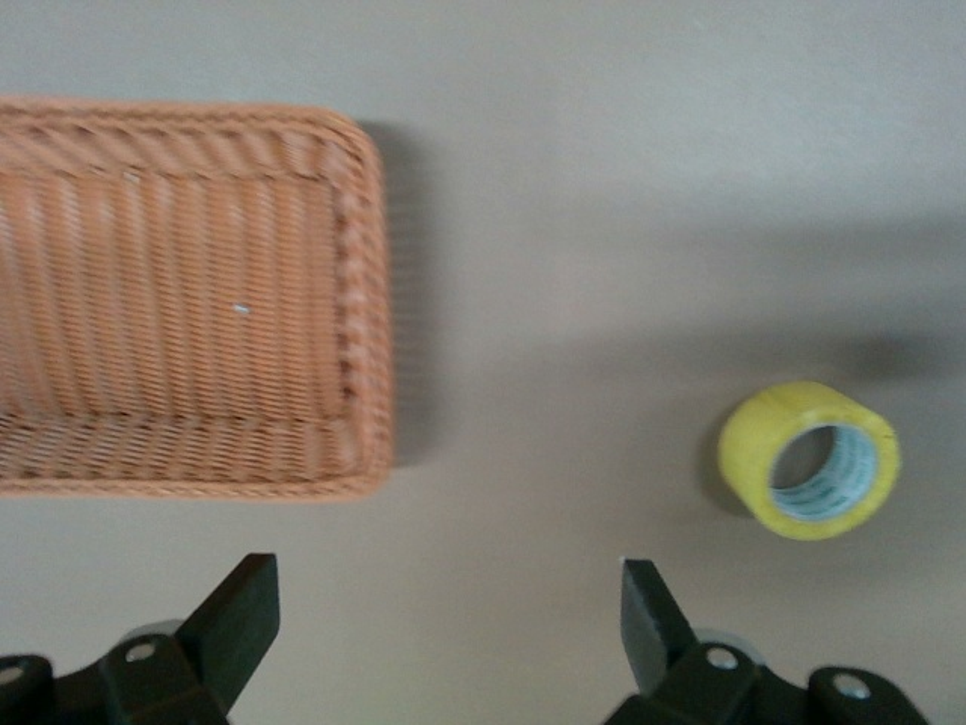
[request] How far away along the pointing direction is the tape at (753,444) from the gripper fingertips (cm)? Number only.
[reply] 24.9
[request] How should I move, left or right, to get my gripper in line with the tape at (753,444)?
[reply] right
